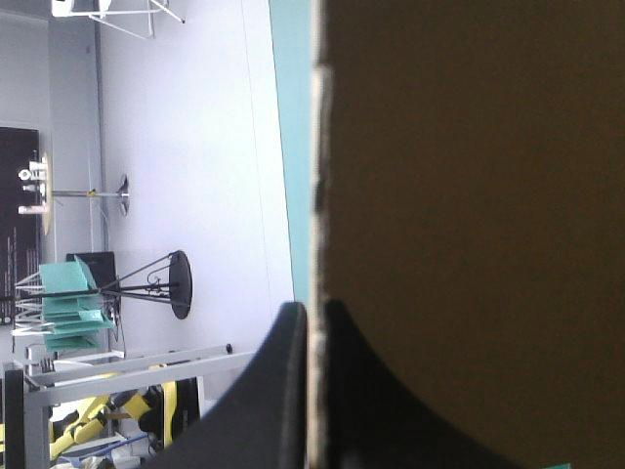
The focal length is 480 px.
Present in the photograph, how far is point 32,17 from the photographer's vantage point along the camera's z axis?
5.085 meters

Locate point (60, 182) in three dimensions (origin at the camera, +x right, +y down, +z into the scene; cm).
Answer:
(-262.4, -29.8, 513.8)

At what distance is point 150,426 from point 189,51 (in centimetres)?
259.0

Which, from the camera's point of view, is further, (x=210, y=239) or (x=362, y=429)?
(x=210, y=239)

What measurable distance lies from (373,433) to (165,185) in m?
4.068

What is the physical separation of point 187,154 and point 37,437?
2.422 metres

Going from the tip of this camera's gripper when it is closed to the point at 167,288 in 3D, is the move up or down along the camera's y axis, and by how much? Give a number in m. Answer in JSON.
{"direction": "down", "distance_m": 0.580}

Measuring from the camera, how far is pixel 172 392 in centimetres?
281.4

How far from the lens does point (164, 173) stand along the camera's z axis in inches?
156.79

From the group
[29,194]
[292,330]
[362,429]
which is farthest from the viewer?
[29,194]

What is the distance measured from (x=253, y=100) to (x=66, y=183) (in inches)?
129.22

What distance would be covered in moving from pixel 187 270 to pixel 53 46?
3.324 meters

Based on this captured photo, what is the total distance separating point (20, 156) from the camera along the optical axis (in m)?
4.927

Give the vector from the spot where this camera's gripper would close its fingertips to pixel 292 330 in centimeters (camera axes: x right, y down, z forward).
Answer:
(-0.5, -0.7, -2.1)

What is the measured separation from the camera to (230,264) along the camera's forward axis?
293.7 centimetres

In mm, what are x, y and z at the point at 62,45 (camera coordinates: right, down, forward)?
(-2650, -1782, 5262)

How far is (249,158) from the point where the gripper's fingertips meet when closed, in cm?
273.3

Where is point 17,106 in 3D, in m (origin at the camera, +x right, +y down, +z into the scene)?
(-2.974, -1.057, 4.977)

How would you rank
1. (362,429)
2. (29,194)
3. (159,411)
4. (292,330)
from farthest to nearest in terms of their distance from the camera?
(29,194), (159,411), (292,330), (362,429)

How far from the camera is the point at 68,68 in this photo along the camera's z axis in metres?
5.291

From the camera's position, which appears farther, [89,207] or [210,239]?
[89,207]

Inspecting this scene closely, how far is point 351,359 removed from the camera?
0.088 metres

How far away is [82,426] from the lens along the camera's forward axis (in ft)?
8.956

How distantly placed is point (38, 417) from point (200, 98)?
241.8 centimetres

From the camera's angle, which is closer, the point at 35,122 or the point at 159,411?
the point at 159,411

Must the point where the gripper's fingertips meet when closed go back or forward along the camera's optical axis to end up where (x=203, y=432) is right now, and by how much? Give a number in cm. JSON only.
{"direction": "back", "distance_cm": 5.3}

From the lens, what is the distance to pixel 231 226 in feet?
9.712
